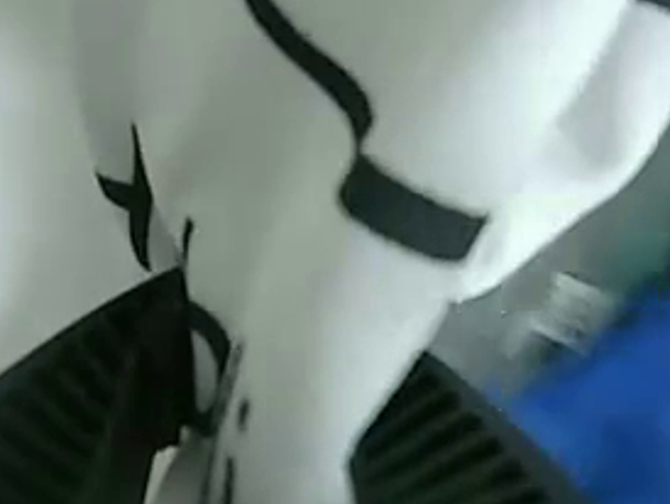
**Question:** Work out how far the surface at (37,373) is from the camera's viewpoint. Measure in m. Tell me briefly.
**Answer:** Looks like 0.11m.

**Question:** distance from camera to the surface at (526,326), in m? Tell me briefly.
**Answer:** I'd say 0.23m.

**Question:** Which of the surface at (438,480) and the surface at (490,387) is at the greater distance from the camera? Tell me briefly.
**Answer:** That's the surface at (490,387).

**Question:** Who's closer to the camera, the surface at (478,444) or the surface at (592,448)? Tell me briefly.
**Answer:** Pretty sure it's the surface at (478,444).

